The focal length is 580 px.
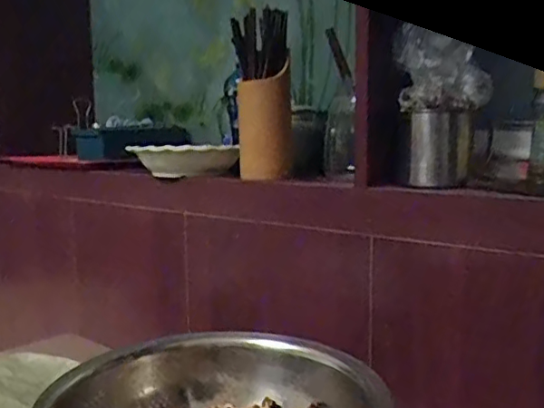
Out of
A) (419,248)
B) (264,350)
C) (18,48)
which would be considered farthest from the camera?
(18,48)

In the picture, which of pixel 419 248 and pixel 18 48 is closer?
pixel 419 248

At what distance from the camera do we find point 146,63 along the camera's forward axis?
1583mm

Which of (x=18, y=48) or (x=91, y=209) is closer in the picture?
(x=91, y=209)

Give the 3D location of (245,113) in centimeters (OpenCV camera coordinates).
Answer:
(-4.4, -14.6, 93.7)

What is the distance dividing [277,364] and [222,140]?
721 mm

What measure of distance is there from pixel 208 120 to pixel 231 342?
0.771 meters

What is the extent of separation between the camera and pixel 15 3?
4.709 ft

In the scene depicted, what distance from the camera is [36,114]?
1.562 meters

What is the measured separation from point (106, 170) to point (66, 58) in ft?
1.617

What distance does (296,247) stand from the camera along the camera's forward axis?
92.4 cm

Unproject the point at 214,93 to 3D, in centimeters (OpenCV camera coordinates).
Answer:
(-12.6, -24.0, 125.8)

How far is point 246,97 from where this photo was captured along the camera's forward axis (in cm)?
92.5

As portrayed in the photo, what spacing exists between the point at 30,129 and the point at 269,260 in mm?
954

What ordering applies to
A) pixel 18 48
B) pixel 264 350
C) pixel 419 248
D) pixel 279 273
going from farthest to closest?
1. pixel 18 48
2. pixel 279 273
3. pixel 419 248
4. pixel 264 350

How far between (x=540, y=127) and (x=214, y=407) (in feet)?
2.030

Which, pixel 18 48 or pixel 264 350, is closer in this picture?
pixel 264 350

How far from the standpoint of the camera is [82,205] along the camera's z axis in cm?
128.5

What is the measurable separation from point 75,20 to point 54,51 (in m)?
0.102

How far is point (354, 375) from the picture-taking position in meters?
0.589

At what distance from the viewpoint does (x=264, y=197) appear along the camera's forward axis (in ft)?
3.245

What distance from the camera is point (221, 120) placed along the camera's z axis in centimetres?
126.5

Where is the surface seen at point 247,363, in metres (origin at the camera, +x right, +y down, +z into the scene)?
(-0.028, 0.181, 0.657)
